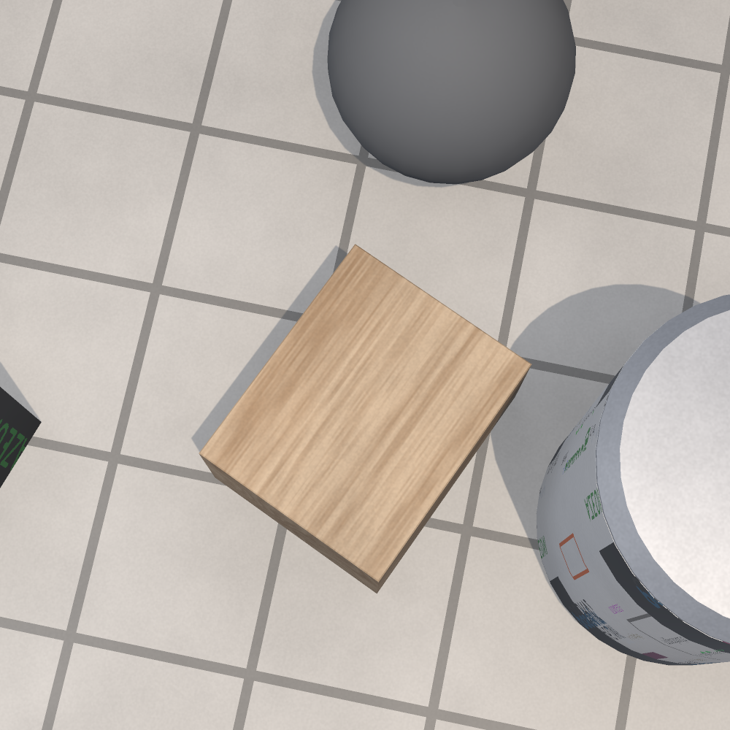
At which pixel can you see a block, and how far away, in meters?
(365, 417), 0.356 meters

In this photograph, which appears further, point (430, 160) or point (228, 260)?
point (228, 260)

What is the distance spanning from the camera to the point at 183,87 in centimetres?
42.0

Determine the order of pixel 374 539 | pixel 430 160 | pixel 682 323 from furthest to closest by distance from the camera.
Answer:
pixel 430 160 > pixel 374 539 > pixel 682 323

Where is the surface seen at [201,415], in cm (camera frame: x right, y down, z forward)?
(-4.6, 1.4, 39.8)

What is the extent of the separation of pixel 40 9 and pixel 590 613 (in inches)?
9.34

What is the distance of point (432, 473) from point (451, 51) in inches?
4.10

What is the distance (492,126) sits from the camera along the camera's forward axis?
1.190 feet

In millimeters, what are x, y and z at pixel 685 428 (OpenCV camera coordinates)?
(64, 13, 286)

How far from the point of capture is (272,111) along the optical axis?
0.418m

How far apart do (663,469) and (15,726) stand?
7.64 inches

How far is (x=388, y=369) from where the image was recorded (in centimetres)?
35.9

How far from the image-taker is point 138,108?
16.48 inches

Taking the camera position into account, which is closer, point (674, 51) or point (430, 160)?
point (430, 160)

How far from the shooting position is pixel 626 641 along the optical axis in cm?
35.3

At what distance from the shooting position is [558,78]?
0.368 meters

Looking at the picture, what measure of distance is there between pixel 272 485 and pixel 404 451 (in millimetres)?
33

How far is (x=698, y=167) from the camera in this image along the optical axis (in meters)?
0.415
